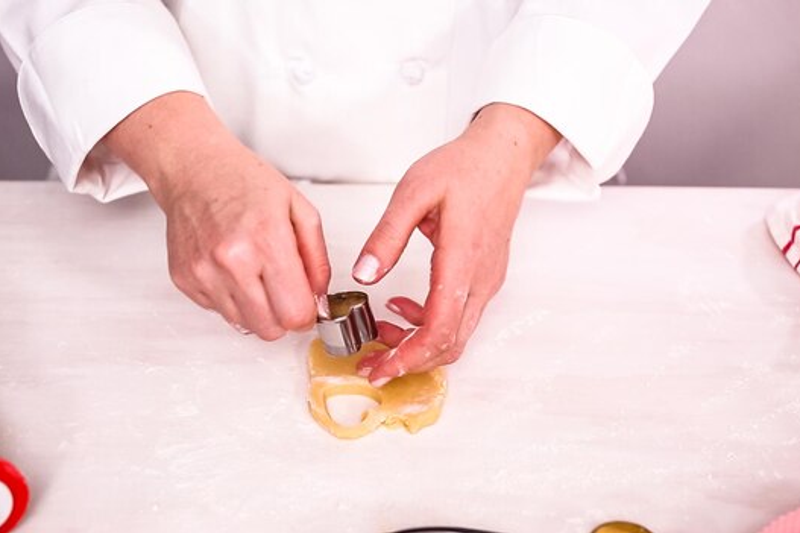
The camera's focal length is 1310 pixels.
the piece of dough len ... 7.8 cm
the piece of dough range from camera ... 76.6 cm
